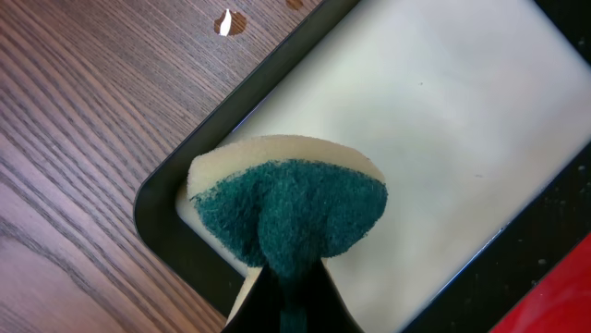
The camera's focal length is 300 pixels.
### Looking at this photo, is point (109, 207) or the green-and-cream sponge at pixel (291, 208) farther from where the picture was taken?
I'd go with point (109, 207).

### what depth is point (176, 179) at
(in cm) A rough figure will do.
That's 17 cm.

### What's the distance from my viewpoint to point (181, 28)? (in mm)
It's 183 mm away.

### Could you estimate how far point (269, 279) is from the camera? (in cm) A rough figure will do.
I'd estimate 8 cm.

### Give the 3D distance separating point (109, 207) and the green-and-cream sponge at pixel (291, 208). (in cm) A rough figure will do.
Roughly 16 cm in a straight line.

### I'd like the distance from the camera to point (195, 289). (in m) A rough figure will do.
That's 0.15 m.

